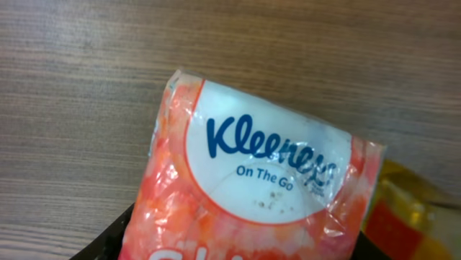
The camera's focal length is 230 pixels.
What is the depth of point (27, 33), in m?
0.164
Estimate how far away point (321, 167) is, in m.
0.061
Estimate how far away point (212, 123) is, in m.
0.062
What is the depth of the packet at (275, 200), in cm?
6.1
